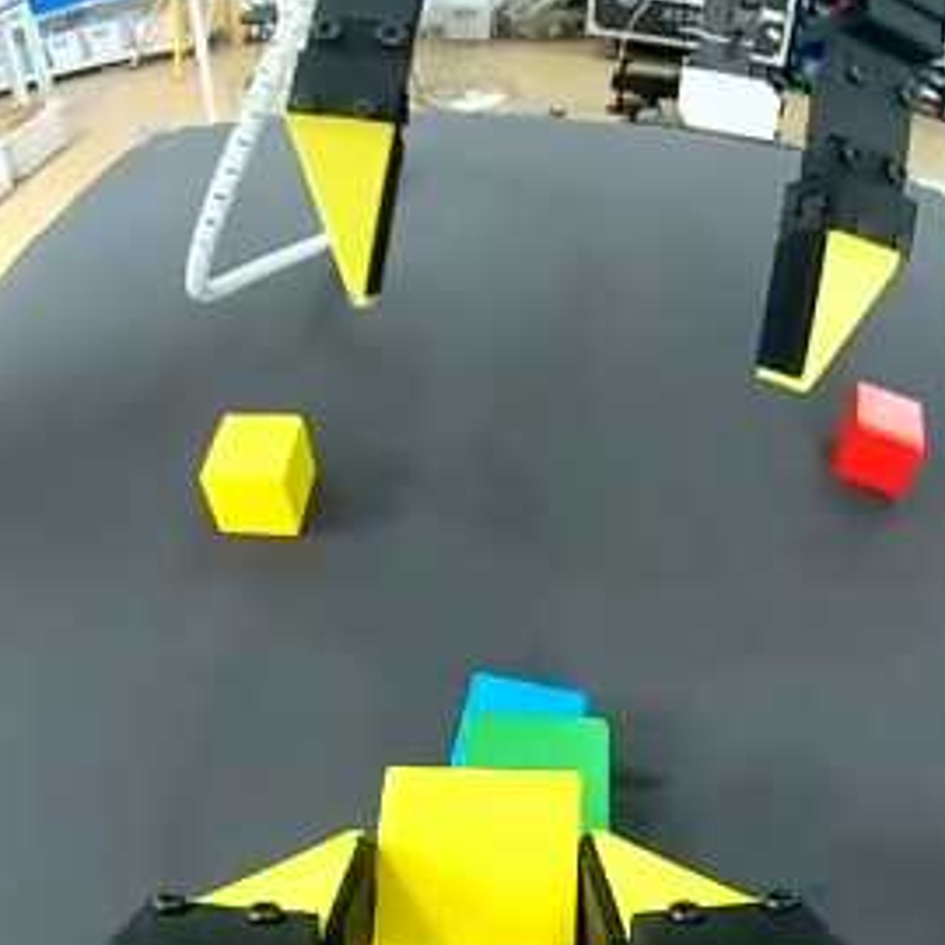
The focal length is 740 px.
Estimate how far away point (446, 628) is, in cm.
23.2
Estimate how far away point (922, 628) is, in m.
0.235
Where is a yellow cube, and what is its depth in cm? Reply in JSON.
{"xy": [257, 474], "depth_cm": 22.9}
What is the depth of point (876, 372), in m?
0.318
